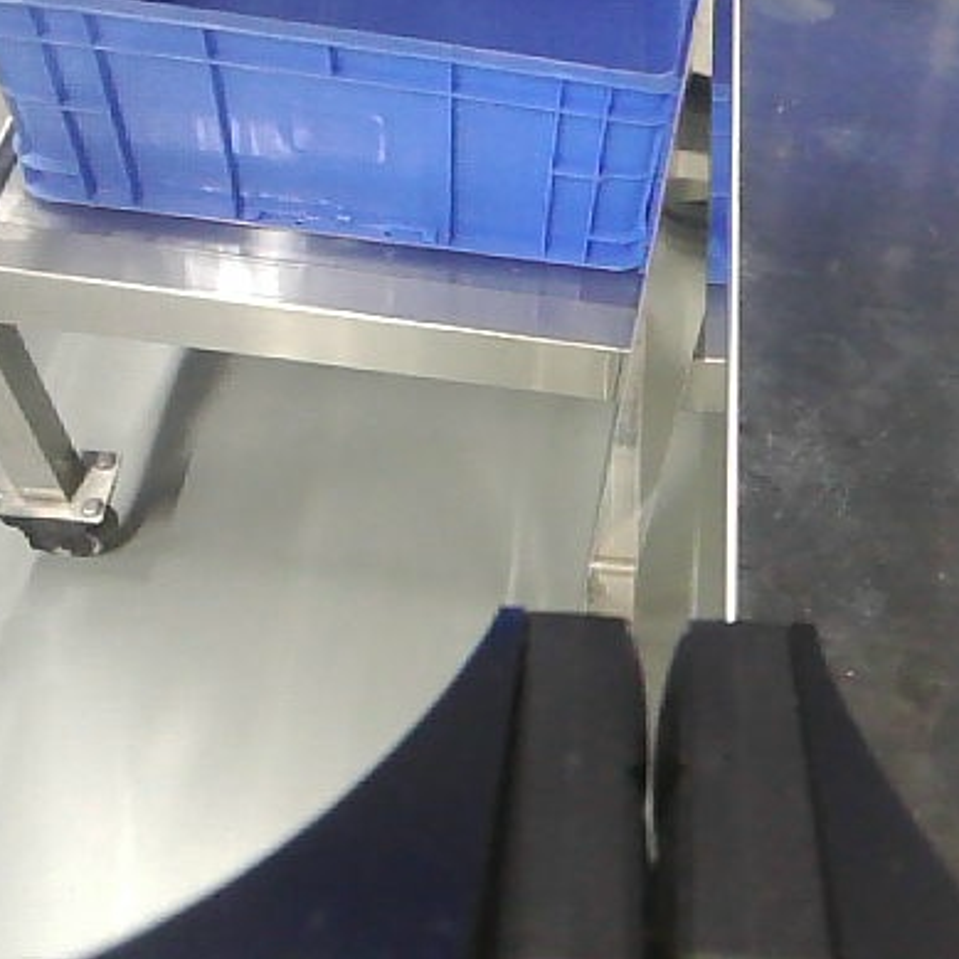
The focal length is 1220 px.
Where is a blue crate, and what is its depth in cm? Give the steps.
Location: (425, 70)
Edges: (1, 82), (681, 82)
Apparent span = 681 − 1 = 680 px
Physical span ≈ 39.8 cm
Depth = focal length × physical span ÷ apparent span = 1220 × 39.8 ÷ 680 = 71.4 cm
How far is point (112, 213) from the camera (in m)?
0.808
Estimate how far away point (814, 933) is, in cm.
8.0
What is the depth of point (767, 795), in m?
0.092
